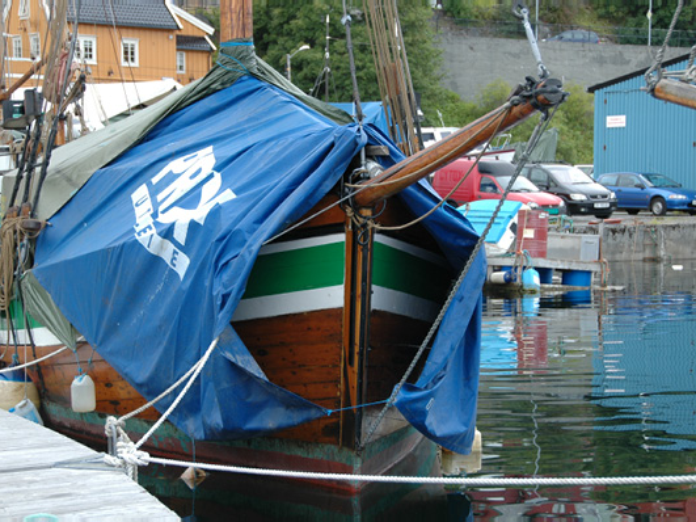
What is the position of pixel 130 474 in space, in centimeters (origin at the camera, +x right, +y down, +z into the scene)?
(-134, 131, 610)

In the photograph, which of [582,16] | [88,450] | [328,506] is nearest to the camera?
[88,450]

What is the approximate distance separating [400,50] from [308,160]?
2.62 meters

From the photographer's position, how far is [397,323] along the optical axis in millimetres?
8328

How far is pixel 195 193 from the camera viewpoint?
26.4 ft

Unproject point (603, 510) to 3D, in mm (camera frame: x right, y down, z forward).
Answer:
(1973, 1927, 7665)

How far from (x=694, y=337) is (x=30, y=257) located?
1102cm

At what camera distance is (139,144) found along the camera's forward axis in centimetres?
966

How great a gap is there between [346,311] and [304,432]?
1.07 m

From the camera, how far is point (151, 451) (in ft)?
30.1

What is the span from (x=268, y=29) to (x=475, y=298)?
3926 centimetres

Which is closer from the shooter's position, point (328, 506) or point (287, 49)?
point (328, 506)

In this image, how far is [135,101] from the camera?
2229 cm

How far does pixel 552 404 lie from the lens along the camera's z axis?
11.4 meters

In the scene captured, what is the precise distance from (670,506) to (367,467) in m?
2.37

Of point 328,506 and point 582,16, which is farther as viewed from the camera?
point 582,16

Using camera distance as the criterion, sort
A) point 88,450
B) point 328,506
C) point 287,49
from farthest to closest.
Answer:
point 287,49, point 328,506, point 88,450

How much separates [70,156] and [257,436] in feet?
13.9

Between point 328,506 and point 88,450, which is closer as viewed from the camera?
point 88,450

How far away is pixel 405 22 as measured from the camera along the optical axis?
44.6 metres

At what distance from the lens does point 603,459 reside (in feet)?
29.6

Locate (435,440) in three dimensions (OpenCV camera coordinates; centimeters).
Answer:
(67, 137, 761)

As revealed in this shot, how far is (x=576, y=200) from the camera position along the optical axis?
99.9 ft
